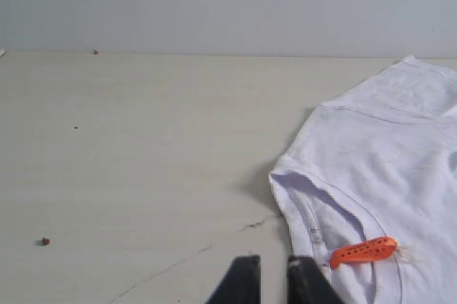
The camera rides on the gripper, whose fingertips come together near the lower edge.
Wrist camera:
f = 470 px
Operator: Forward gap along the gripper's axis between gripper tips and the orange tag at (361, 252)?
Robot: 20.0 centimeters
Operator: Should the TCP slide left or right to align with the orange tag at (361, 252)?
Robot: right
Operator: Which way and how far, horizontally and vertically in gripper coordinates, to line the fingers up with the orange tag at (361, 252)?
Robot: right 6.4 centimeters and down 10.9 centimeters
